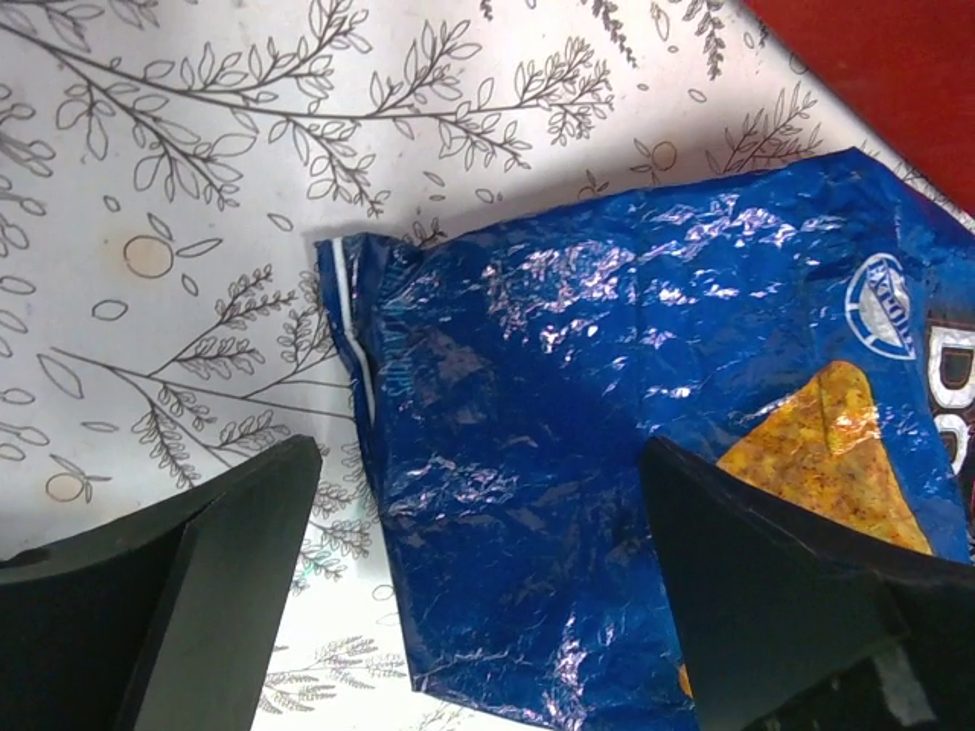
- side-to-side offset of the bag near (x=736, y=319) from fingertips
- About 2.5 inches to the right, I think.
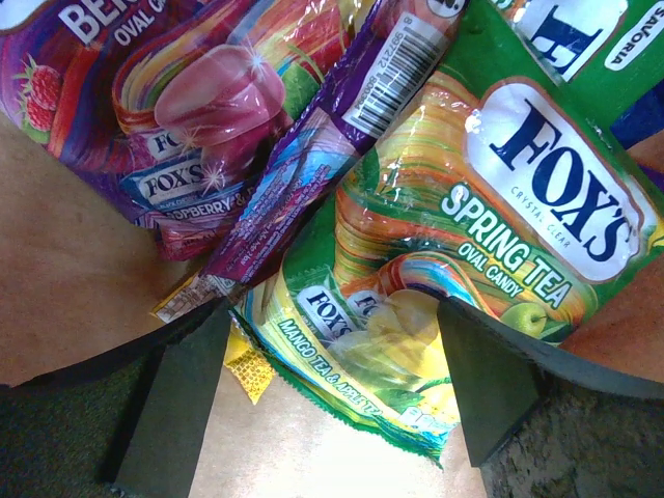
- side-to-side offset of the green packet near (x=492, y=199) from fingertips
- About 2.1 inches to the right, I think.
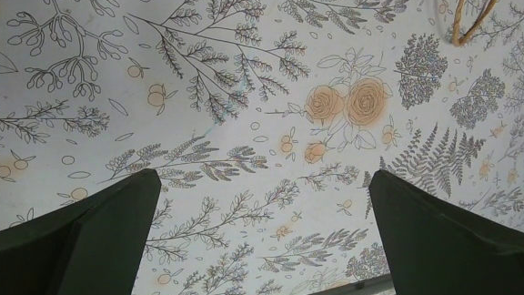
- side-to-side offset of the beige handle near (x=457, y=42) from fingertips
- About 6.4 inches to the right, I think.
